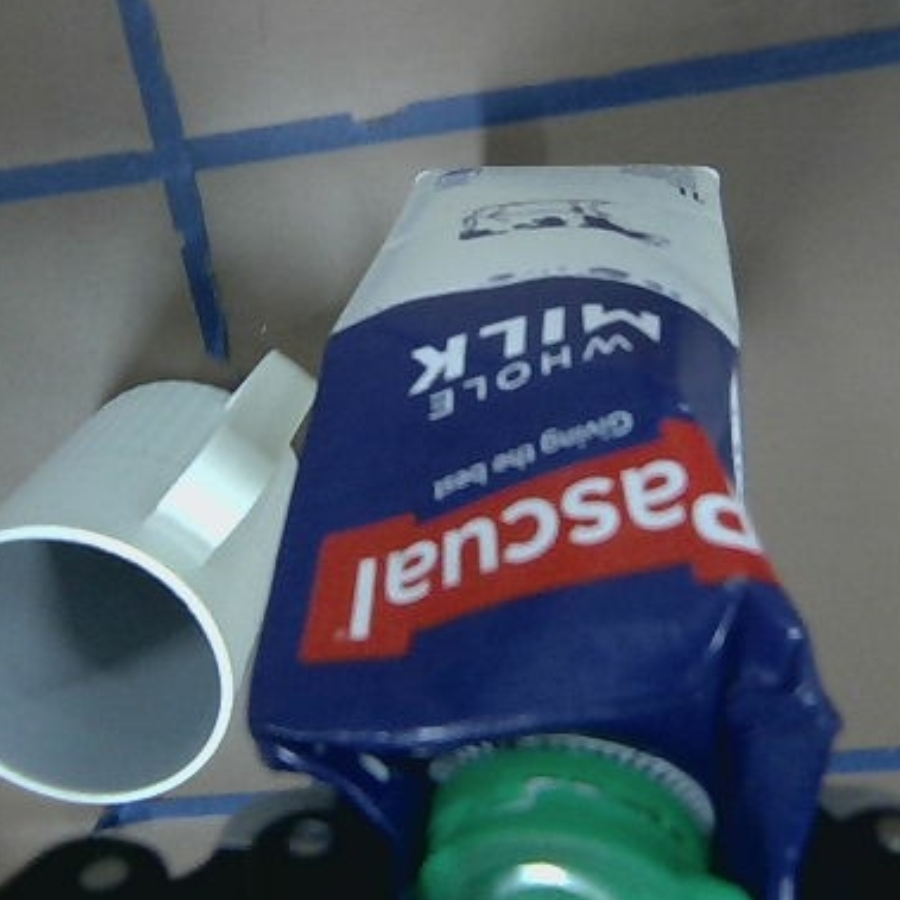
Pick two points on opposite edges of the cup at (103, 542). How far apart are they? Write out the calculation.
True span: about 11.5 cm
Edge pixels: (41, 791), (143, 385)
Span in pixels = sqrt((143 - 41)^2 + (791 - 385)^2) = 419 px
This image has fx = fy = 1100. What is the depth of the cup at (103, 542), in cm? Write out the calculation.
Distance from the camera = focal length * true span / span in pixels = 1100 * 11.5 / 419 = 30.2 cm
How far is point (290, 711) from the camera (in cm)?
12.1
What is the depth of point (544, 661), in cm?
11.5
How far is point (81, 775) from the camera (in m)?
0.288
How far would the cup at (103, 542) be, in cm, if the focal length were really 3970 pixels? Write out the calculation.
Distance from the camera = focal length * true span / span in pixels = 3970 * 11.5 / 419 = 109.0 cm
